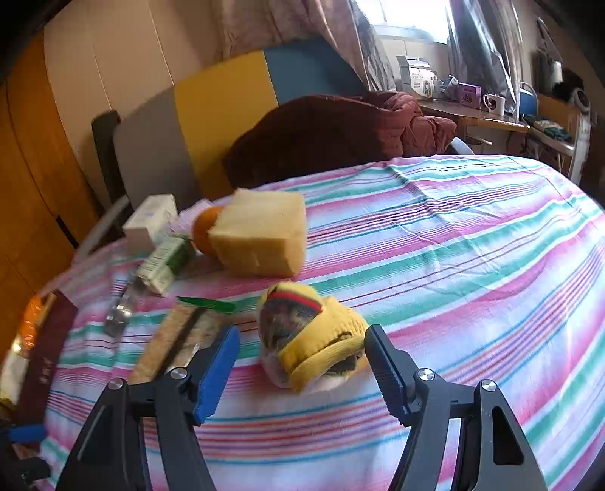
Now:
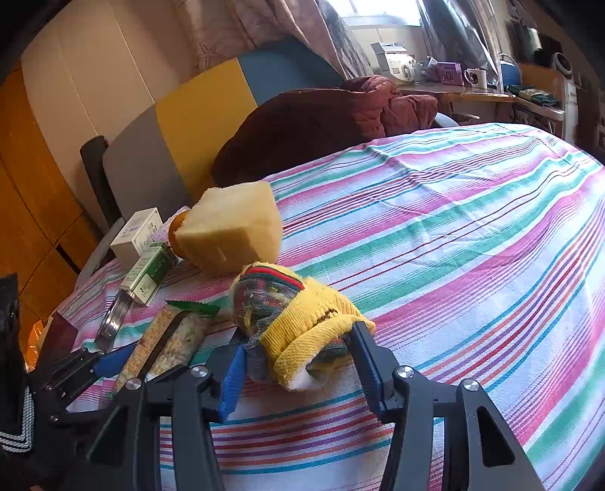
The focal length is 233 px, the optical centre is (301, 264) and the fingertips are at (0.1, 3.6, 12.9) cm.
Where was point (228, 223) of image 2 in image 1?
[267, 231]
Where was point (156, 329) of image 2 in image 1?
[172, 324]
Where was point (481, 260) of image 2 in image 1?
[482, 292]
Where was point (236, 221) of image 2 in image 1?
[276, 231]
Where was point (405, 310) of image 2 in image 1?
[417, 328]
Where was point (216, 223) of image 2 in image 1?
[253, 229]
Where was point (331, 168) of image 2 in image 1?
[353, 183]
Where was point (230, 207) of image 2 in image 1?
[266, 214]
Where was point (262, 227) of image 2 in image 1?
[297, 239]
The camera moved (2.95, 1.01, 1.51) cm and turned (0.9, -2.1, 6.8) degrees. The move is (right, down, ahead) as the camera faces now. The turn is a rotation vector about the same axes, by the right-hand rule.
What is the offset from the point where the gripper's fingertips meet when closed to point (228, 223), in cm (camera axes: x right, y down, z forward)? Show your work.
Match in image 1: (267, 231)
Lens distortion: too large to triangulate
Depth ≈ 15.4 cm
Right of the camera ≈ -5.1 cm
Down from the camera ≈ -2.9 cm
Offset = (right, down, depth) - fingertips = (-5.1, -2.9, 15.4) - (0.1, 3.6, 12.9) = (-5.2, -6.5, 2.5) cm
Would the fingertips close on that exact spot? no
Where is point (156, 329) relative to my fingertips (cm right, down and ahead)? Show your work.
Match in image 1: (172, 324)
Lens distortion: too large to triangulate
Depth ≈ 14.9 cm
Right of the camera ≈ -11.2 cm
Down from the camera ≈ 5.0 cm
Offset = (right, down, depth) - fingertips = (-11.2, 5.0, 14.9) - (0.1, 3.6, 12.9) = (-11.3, 1.4, 2.0) cm
Would the fingertips close on that exact spot? no
